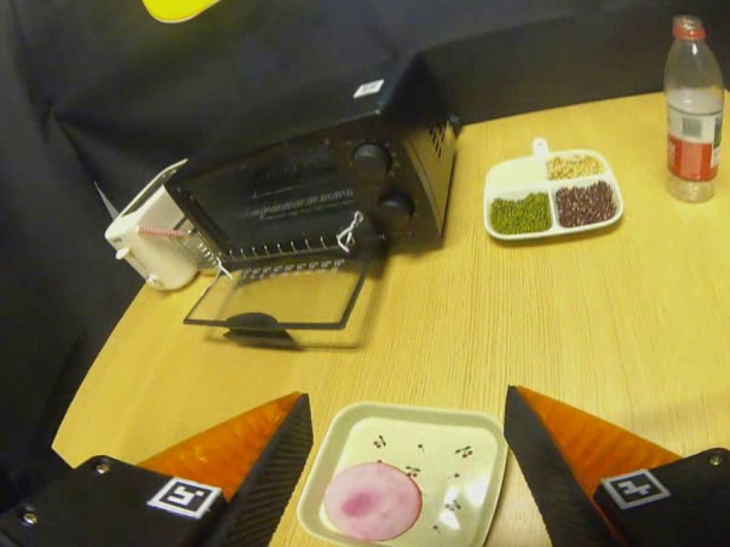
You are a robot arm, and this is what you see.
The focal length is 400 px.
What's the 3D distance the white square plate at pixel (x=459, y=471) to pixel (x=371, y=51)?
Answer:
62.2 centimetres.
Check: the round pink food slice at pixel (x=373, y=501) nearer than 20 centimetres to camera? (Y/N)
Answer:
N.
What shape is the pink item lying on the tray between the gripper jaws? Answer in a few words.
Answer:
Round, like a disc.
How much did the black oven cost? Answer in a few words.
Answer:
Can't tell from the photo.
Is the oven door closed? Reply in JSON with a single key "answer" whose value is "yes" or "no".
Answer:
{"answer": "no"}
